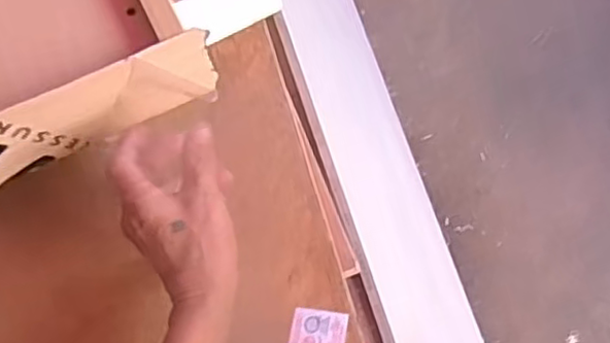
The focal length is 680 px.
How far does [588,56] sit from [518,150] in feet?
1.061

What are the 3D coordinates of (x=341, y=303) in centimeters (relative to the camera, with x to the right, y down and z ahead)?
(3.1, 10.9, 55.4)

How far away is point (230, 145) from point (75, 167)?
5.09 inches

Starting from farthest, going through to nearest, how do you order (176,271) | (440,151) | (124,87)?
(440,151) → (124,87) → (176,271)

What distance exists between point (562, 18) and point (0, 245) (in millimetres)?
1385

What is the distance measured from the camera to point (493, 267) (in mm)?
1401

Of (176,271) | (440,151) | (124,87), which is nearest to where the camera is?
(176,271)

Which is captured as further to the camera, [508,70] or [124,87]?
[508,70]

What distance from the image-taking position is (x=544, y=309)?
1357mm

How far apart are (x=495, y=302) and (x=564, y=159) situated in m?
0.355

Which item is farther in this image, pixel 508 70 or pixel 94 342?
pixel 508 70

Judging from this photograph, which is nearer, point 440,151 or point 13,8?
point 13,8

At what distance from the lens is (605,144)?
143.9 cm

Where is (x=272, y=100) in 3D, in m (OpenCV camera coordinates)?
(-0.026, -0.063, 0.630)

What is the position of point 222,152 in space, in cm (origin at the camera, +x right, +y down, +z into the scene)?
(-6.9, -1.5, 60.9)

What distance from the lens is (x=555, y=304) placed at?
135.2 cm

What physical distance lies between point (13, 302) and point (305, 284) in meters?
0.244

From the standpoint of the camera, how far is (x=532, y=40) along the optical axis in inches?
62.00

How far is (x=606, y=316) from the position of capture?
1.317 metres

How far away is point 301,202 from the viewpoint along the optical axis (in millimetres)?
590

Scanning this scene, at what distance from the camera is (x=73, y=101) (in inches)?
21.02

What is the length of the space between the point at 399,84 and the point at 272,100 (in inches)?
39.80

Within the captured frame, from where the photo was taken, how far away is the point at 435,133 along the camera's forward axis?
1.530 meters
